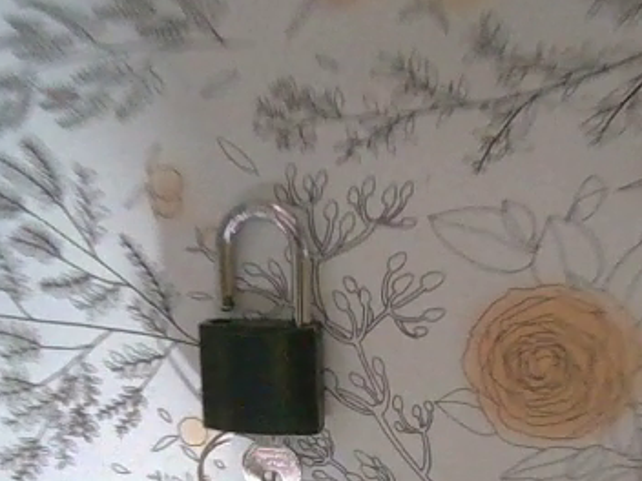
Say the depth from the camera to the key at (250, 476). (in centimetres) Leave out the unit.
19.4
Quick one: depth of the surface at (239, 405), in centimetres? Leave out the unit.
17.8
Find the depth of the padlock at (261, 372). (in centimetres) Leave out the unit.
17.5
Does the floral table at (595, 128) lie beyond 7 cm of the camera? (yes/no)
yes
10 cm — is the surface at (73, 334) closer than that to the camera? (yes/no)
no
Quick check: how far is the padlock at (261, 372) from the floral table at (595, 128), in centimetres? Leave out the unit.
9.7
